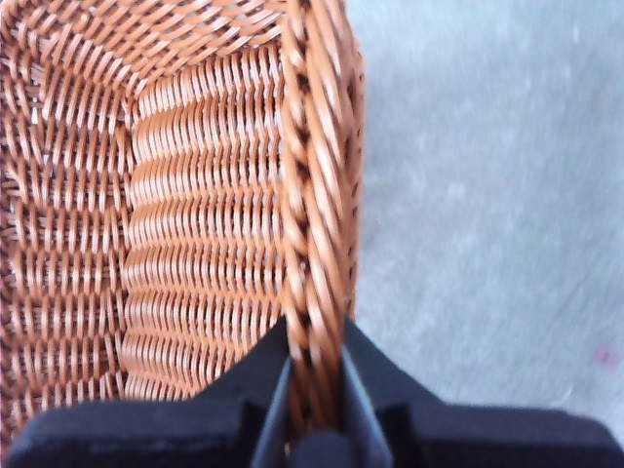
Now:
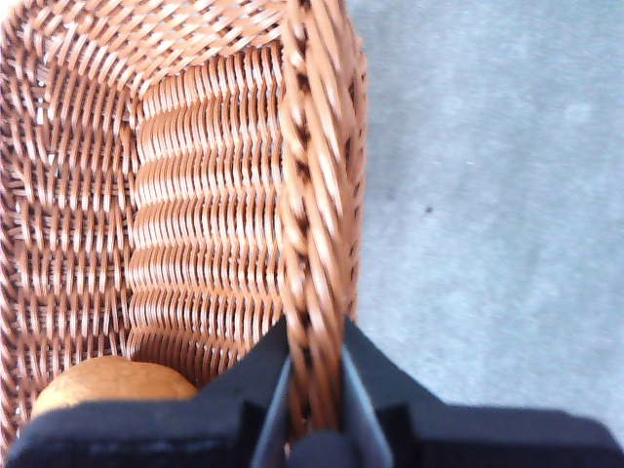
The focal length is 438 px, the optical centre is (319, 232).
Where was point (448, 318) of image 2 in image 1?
hidden
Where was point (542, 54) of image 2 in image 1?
[433, 146]
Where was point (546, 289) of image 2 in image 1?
[427, 321]
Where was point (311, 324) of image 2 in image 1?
moved
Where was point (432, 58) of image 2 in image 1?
hidden
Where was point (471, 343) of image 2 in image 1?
hidden
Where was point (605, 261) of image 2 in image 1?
[469, 301]
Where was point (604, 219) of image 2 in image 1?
[469, 270]
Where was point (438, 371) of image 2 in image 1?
hidden
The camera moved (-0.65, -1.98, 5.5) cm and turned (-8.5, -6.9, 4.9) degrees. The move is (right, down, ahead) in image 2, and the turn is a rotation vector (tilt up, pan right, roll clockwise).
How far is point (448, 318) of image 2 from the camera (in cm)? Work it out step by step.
Match in image 1: hidden, so can't triangulate
Depth ≈ 23.3 cm
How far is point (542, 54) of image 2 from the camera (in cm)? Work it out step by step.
Match in image 1: (433, 146)
Lens distortion: small
With the camera's turn undone = (433, 146) rotated by (8.5, 6.9, -4.9) degrees = (486, 58)
Shift in x = 486 - 542 = -56 px
Pixels from centre = 486 - 319 = 167 px
Depth = (focal length × move right - pixels from centre × move ahead) / shift = (438 × (-0.65) - 167 × 5.5) / (-56) = (-284.7 - 918.5) / (-56) = -1203.2 / (-56) = 21.5 cm
